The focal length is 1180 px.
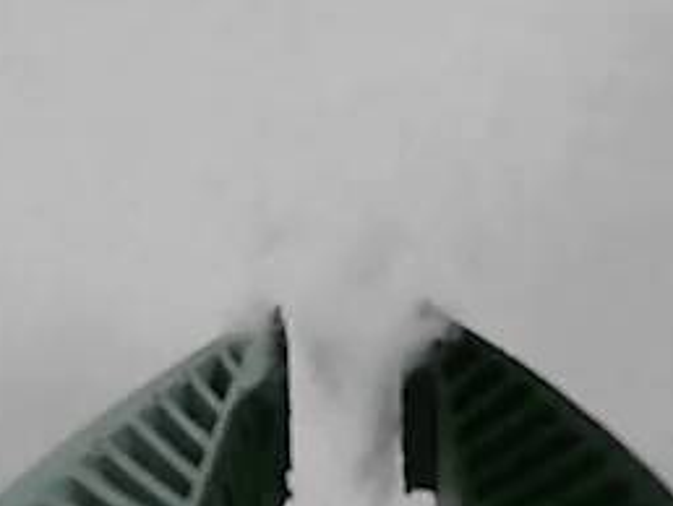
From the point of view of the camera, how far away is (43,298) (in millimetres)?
230

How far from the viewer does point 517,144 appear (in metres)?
0.231

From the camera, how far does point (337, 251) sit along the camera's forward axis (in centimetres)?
22.6

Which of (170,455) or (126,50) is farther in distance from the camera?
(126,50)

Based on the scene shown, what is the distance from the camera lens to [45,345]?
22.6 cm

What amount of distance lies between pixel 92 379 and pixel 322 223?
5.2 centimetres

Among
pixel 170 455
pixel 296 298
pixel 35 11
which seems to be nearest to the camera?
pixel 170 455

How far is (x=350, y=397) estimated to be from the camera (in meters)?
0.208

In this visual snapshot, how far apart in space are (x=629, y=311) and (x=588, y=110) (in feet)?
0.144

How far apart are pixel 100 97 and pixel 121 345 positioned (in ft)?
0.192

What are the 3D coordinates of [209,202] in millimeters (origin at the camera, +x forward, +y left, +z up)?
(235, 25, 10)

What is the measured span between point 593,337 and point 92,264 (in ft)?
0.317

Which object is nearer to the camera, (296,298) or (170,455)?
(170,455)

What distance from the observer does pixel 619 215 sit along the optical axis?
221mm

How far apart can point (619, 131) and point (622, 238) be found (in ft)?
0.078

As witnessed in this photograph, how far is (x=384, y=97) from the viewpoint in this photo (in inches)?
9.48

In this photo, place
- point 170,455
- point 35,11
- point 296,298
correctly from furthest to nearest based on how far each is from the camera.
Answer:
point 35,11 > point 296,298 > point 170,455

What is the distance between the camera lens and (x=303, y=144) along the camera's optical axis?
23.8cm

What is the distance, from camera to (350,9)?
0.253 m

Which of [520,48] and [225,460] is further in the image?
[520,48]

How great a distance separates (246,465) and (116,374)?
0.107 metres

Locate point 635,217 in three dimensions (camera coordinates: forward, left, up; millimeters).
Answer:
(220, -56, 7)

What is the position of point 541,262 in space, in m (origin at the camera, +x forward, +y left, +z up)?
(0.219, -0.038, -0.002)
